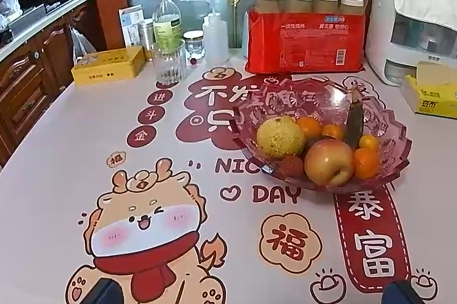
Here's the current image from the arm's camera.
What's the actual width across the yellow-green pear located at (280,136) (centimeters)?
Looks like 6.7 cm.
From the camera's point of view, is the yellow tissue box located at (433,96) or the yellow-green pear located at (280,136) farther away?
Looks like the yellow tissue box.
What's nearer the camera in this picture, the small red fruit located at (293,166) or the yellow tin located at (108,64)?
The small red fruit, it seems.
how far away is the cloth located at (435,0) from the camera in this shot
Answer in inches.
18.8 in or so.
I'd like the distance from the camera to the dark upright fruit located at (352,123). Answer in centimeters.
Approximately 47.2 cm.
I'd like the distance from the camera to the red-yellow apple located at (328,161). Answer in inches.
14.5 in.
